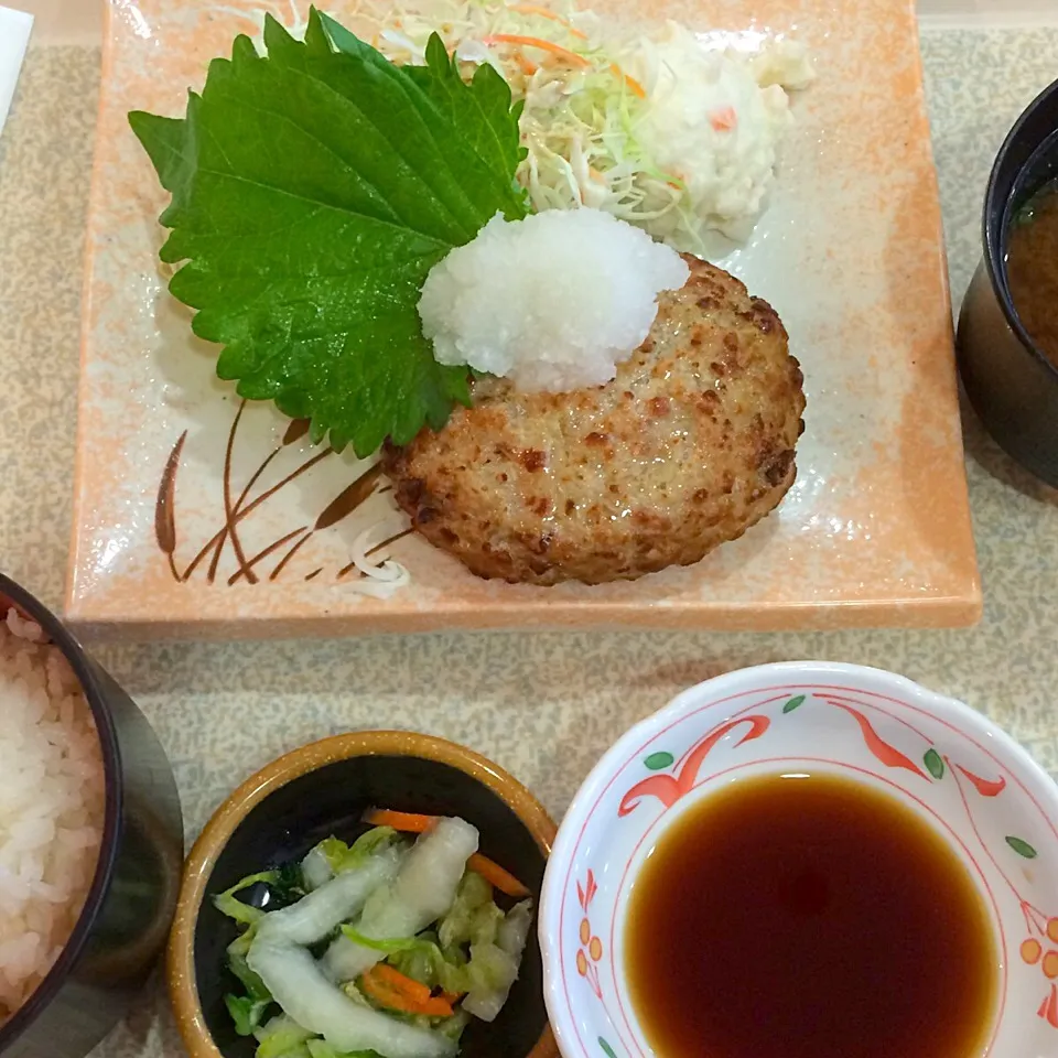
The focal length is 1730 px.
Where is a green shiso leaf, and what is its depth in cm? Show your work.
Position in the image: (331, 222)
Edge pixels: (331, 20), (331, 443)
Apparent size = 443 − 20 = 423 px
Physical size ≈ 10.3 cm
Distance = focal length × physical size ÷ apparent size = 1730 × 10.3 ÷ 423 = 42.1 cm
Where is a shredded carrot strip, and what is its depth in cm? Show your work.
Position in the image: (472, 863)
Edge pixels: (373, 808), (529, 894)
Apparent size = √((529 − 373)² + (894 − 808)²) = 178 px
Physical size ≈ 4.1 cm
Distance = focal length × physical size ÷ apparent size = 1730 × 4.1 ÷ 178 = 39.8 cm
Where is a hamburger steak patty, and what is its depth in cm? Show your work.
Position in the image: (618, 452)
Edge pixels: (423, 535), (800, 373)
Apparent size = √((800 − 423)² + (535 − 373)²) = 410 px
Physical size ≈ 9.6 cm
Distance = focal length × physical size ÷ apparent size = 1730 × 9.6 ÷ 410 = 40.5 cm
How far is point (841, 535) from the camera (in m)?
0.424
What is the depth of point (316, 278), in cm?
42.2
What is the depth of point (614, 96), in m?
0.454
